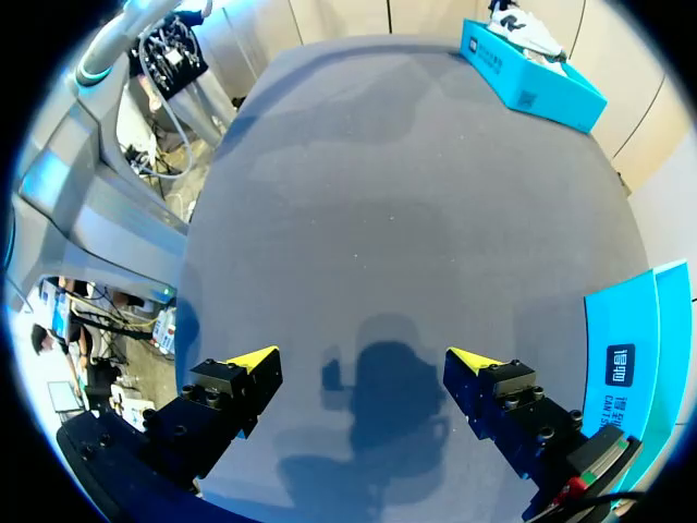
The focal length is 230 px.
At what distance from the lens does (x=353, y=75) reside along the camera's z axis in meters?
0.409

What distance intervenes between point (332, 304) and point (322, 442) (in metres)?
0.175

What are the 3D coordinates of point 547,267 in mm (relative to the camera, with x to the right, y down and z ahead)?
(252, -1, 241)

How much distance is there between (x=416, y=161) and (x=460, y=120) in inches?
5.95

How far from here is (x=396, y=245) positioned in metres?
0.274

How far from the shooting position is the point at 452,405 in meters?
0.212

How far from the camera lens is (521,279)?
9.55 inches

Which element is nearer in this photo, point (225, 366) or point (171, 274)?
point (225, 366)

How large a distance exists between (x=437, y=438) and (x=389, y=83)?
0.634 meters

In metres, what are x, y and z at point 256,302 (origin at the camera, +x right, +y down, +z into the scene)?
(-0.139, 0.045, 0.272)

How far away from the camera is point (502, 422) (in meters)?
0.051

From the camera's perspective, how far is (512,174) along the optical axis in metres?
0.287

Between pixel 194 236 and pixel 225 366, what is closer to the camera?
pixel 225 366

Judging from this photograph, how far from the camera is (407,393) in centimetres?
22.3

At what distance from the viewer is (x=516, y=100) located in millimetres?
307

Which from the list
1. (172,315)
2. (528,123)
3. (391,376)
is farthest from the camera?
(172,315)

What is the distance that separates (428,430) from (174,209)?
2169 millimetres
